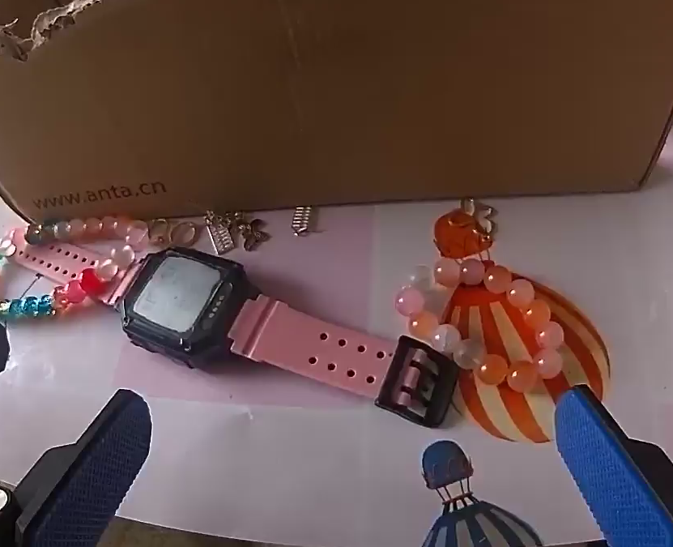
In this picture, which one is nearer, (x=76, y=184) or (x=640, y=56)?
(x=640, y=56)

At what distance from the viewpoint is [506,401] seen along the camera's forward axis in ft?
0.654

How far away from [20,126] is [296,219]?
0.536ft

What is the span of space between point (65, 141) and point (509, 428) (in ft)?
0.844

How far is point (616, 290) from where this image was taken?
217mm

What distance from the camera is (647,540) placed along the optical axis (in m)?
0.064

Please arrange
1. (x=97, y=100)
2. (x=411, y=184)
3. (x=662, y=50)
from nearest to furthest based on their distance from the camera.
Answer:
1. (x=662, y=50)
2. (x=97, y=100)
3. (x=411, y=184)

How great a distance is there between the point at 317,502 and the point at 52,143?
0.221m

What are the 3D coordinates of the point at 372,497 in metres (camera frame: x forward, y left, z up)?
(0.186, -0.014, -0.091)

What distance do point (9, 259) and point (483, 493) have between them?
31.5 cm

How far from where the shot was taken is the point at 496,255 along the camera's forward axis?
240mm

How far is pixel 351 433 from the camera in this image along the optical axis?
0.204 metres

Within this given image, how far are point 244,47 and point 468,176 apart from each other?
5.06 inches

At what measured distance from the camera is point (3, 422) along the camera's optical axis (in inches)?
8.75

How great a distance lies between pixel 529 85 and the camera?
19.2cm

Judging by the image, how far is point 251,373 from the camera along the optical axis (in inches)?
8.87

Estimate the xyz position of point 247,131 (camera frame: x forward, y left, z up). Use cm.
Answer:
(22.4, 4.2, 6.6)

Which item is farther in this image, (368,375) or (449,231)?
(449,231)

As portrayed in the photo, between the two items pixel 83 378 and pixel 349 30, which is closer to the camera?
pixel 349 30

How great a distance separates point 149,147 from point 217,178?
0.131ft

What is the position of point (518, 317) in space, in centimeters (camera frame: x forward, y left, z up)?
(21.8, -8.4, -2.1)

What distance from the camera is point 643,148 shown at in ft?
0.704

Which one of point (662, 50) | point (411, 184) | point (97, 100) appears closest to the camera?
point (662, 50)
